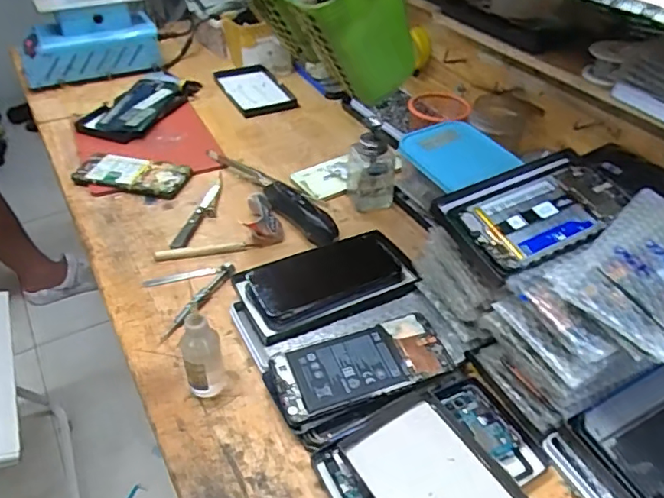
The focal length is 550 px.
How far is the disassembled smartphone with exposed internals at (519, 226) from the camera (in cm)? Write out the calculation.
Edges: (459, 247), (605, 172)
Actual span across the view ≈ 15.1 cm
Span in the image = √((605 − 459)² + (247 − 172)²) = 164 px
Distance from the camera = focal length × actual span ÷ span in the image = 550 × 15.1 ÷ 164 = 50.6 cm
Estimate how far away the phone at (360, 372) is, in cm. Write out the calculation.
Edges: (273, 398), (437, 334)
Actual span across the view ≈ 16.6 cm
Span in the image = √((437 − 273)² + (398 − 334)²) = 176 px
Distance from the camera = focal length × actual span ÷ span in the image = 550 × 16.6 ÷ 176 = 51.9 cm
